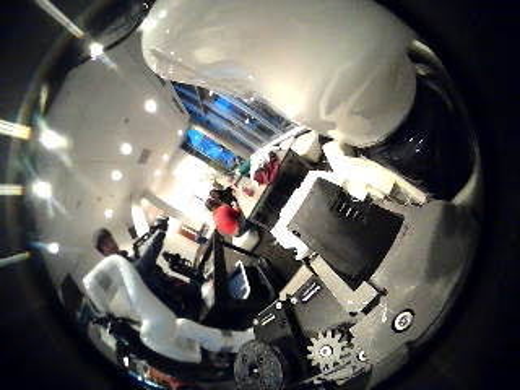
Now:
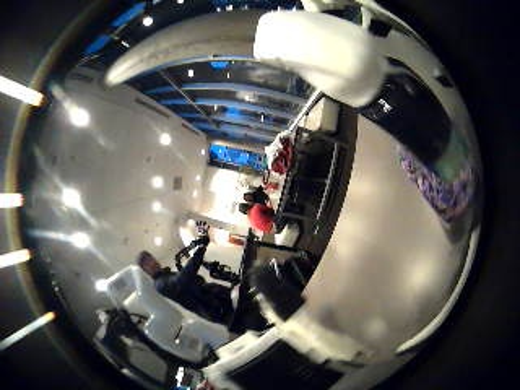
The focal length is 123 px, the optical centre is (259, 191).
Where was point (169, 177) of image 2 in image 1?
[139, 148]
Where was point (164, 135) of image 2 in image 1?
[151, 102]
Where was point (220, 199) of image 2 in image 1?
[180, 185]
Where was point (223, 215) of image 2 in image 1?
[179, 203]
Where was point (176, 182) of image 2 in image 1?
[143, 155]
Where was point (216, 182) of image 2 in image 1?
[182, 168]
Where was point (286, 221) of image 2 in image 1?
[249, 228]
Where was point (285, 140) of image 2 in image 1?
[273, 155]
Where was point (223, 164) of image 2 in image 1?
[195, 152]
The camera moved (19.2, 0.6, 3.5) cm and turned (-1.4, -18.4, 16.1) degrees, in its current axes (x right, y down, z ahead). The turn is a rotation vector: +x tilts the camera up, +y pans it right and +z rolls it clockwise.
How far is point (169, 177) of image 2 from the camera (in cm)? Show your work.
In image 1: (139, 148)
Lens distortion: too large to triangulate
Depth ~ 410.3 cm
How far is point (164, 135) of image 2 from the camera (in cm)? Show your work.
In image 1: (151, 102)
Lens distortion: too large to triangulate
Depth ~ 329.7 cm
